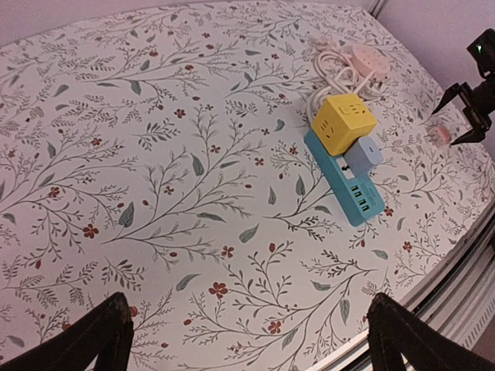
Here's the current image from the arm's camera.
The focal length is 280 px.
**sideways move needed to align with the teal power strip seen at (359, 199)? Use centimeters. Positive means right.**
14.9

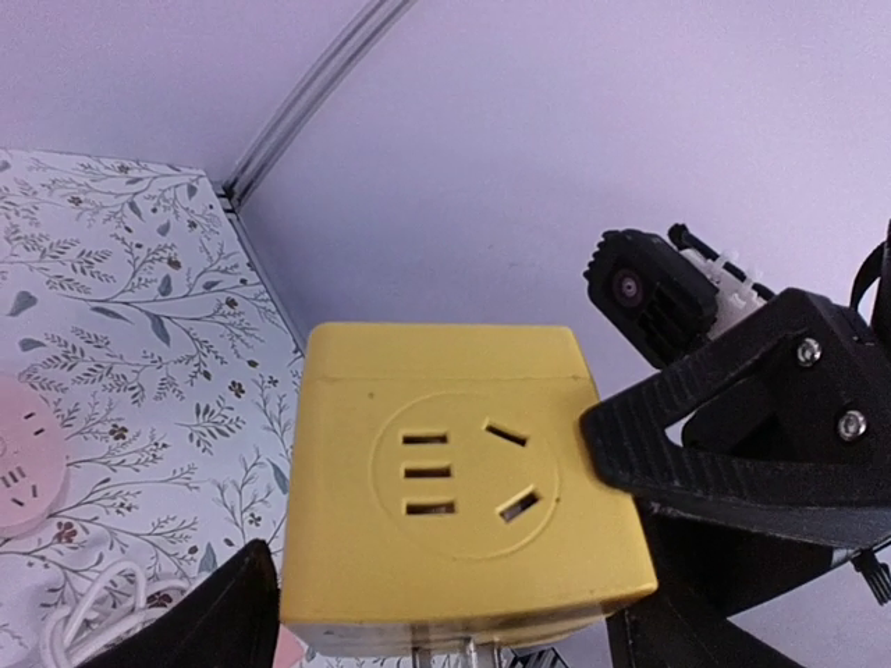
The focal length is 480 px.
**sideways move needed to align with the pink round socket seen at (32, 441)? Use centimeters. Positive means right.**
-25.4

